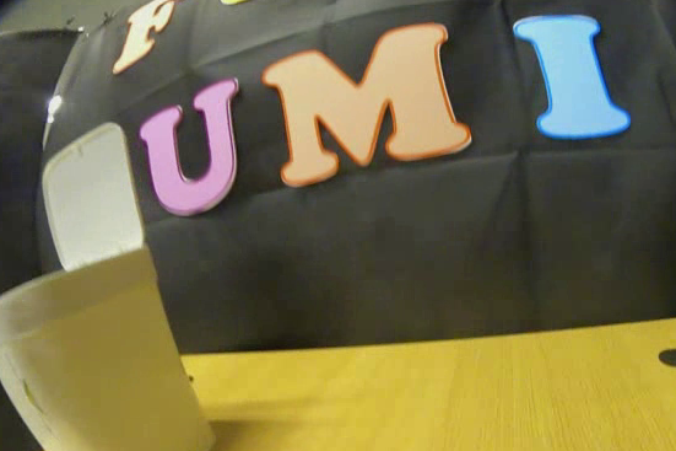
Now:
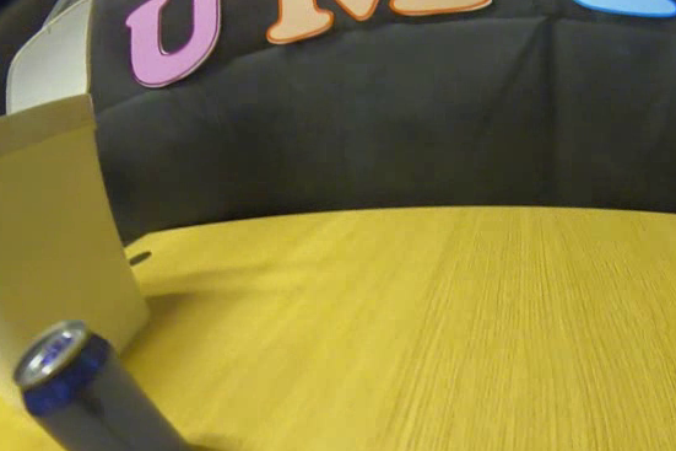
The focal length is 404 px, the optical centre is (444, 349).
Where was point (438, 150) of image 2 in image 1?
[438, 287]
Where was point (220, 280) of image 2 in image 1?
[271, 410]
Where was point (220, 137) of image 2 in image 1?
[247, 272]
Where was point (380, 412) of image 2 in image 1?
out of view
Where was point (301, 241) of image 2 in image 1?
[333, 375]
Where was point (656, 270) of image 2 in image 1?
[621, 381]
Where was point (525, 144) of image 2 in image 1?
[510, 276]
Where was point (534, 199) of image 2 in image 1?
[522, 323]
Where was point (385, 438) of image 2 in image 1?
out of view
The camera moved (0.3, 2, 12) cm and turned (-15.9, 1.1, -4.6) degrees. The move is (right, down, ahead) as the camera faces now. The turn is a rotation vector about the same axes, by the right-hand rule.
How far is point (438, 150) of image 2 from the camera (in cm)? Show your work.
Match in image 1: (438, 287)
Lens distortion: too large to triangulate
Depth by eye ~ 55.4 cm
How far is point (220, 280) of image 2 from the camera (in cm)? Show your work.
Match in image 1: (271, 410)
Lens distortion: too large to triangulate
Depth by eye ~ 41.4 cm
